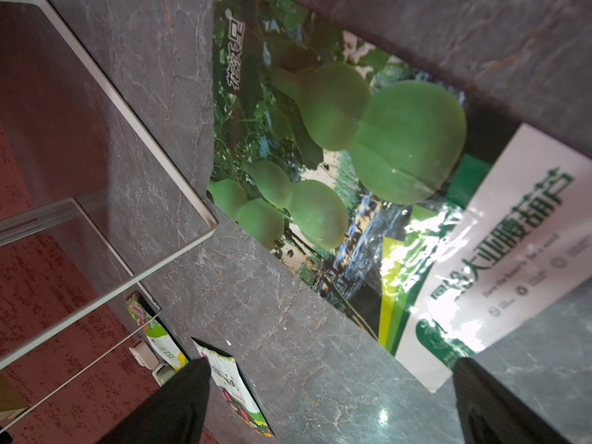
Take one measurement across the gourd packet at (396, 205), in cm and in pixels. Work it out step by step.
Physical size ≈ 11.1 cm
Edges: (340, 310), (459, 89)
Size in the image = sqrt((459 - 340)^2 + (310 - 89)^2) = 251 px
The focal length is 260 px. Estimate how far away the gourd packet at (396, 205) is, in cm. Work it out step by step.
Depth = focal length * physical size / size in the image = 260 * 11.1 / 251 = 11.5 cm
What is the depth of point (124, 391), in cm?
64.4
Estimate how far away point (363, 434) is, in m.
0.224
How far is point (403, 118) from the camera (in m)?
0.095
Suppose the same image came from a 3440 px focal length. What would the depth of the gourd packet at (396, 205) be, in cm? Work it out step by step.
Depth = focal length * physical size / size in the image = 3440 * 11.1 / 251 = 152.1 cm
